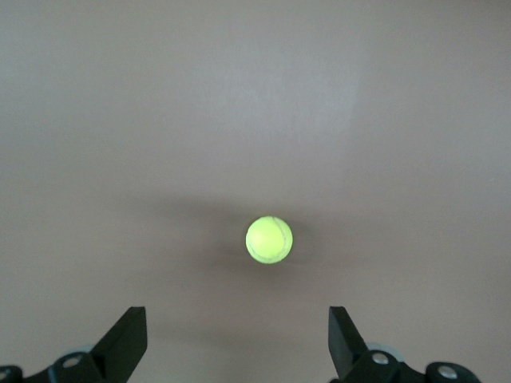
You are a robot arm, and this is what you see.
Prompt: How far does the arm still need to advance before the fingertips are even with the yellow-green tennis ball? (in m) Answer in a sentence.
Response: In the pointing direction, the distance still to close between the jaws and the yellow-green tennis ball is 0.258 m.

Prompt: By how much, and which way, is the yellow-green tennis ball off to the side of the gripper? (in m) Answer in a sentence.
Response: Measured left/right from the fingertips, the yellow-green tennis ball sits 0.024 m right.

